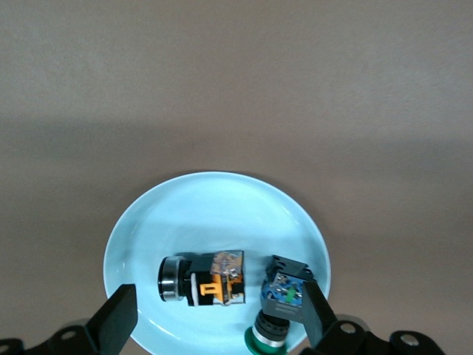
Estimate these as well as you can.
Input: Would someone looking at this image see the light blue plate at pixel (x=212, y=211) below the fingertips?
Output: no
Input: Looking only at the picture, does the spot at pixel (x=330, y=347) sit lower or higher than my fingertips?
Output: lower
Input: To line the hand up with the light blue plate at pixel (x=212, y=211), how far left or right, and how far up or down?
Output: left by 12 mm, then up by 31 mm
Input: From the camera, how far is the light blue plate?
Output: 238 mm
